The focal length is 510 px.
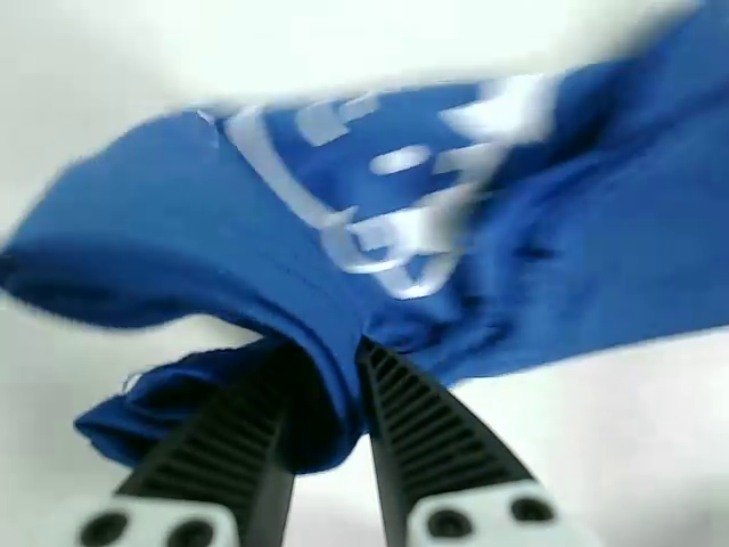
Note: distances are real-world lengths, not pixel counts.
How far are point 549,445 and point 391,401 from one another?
17.6cm

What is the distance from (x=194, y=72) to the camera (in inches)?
7.31

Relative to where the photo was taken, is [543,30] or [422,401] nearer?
[422,401]

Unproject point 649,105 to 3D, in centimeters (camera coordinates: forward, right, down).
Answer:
(17.8, 9.8, -5.8)

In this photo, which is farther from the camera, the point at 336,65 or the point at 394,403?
the point at 336,65

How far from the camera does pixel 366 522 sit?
0.873 ft

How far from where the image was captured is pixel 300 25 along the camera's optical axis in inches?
7.06

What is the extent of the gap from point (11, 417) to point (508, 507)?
25.6 centimetres

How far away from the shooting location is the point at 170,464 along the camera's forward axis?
85 mm

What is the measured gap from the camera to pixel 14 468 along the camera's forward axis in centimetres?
25.6

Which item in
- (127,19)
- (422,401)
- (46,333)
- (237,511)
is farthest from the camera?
(46,333)

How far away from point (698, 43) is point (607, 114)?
36 millimetres

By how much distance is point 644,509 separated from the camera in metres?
0.261

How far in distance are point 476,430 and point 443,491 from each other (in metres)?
0.017

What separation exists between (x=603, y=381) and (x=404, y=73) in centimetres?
16.0

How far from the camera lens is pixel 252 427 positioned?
0.096m

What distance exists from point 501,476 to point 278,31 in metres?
0.161

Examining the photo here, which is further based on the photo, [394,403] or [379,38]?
[379,38]

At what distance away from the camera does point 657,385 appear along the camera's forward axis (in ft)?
0.770

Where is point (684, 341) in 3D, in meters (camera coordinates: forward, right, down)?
(0.226, 0.140, 0.029)

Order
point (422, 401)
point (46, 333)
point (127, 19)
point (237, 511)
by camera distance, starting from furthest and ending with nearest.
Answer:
point (46, 333) → point (127, 19) → point (422, 401) → point (237, 511)

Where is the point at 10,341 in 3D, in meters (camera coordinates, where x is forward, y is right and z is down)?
(0.230, -0.158, 0.030)

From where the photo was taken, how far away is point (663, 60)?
0.577 feet
